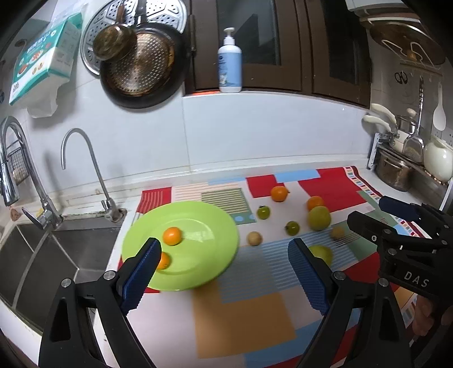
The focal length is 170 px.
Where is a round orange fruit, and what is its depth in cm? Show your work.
Location: (172, 237)
Edges: (172, 226), (172, 245)
Size in the image = 245 - 226 = 19 px
Real size ~ 3.4 cm
Depth = focal length * real size / size in the image = 170 * 3.4 / 19 = 30.4 cm
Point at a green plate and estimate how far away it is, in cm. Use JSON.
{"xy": [206, 249], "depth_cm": 29.3}
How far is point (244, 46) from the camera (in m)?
0.38
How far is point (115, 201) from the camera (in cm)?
44.6
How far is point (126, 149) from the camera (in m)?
0.41
